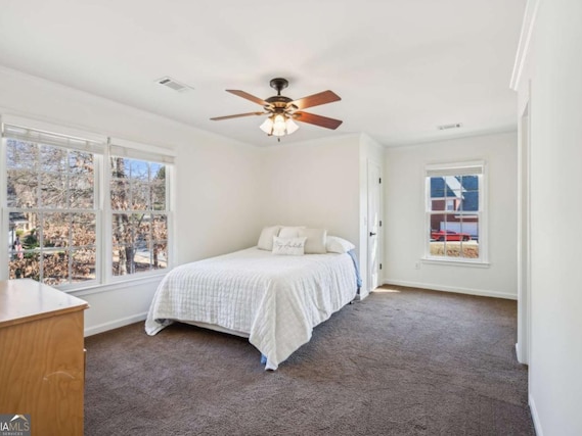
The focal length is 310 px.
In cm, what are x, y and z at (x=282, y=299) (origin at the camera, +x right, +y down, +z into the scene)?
(-7, 72, 273)

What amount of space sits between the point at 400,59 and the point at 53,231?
347 centimetres

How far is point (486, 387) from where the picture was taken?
225 centimetres

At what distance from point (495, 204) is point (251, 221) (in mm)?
3829

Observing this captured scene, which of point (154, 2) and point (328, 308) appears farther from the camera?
point (328, 308)

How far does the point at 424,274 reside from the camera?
520cm

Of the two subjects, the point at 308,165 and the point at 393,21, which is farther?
the point at 308,165

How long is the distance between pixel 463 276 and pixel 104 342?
491 centimetres

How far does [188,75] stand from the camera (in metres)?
2.70

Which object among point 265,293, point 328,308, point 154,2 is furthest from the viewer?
point 328,308

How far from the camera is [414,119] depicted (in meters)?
3.97

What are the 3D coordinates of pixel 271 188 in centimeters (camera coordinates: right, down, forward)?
(-34, -52, 546)

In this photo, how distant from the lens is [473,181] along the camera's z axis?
4.86 metres

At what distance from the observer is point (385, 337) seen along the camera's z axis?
3.20 m

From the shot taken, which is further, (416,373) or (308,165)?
(308,165)

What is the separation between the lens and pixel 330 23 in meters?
1.98

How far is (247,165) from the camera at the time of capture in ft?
17.3

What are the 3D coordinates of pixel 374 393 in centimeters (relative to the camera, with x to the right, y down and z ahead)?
(59, 124, 220)

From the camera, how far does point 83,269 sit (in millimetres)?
3204

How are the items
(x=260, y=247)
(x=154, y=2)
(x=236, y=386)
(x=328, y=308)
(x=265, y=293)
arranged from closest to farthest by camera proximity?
(x=154, y=2)
(x=236, y=386)
(x=265, y=293)
(x=328, y=308)
(x=260, y=247)

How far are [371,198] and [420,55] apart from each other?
2815mm

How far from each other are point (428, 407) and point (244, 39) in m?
2.76

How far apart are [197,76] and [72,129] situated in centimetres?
141
